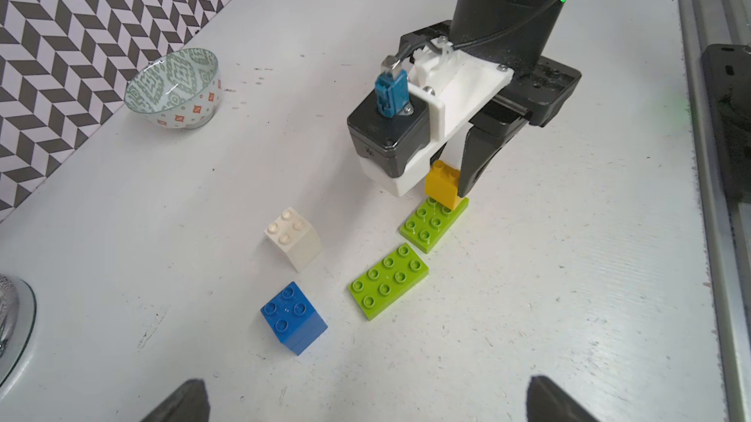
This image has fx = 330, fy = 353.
Question: If y coordinates were measured upward from the bottom edge of the photo, which of the yellow brick at column 446, row 197 or the blue brick at column 296, row 322 would have the larger y?
Answer: The yellow brick

Question: Along the camera's left-right direction, which way would the yellow brick at column 446, row 197 have to move to get closer to the blue brick at column 296, row 322: right or left?
Answer: Left

Question: If the arm must approach the yellow brick at column 446, row 197 from the side without crossing over the blue brick at column 296, row 322 in the image, should it come from the left or right?
Answer: Right

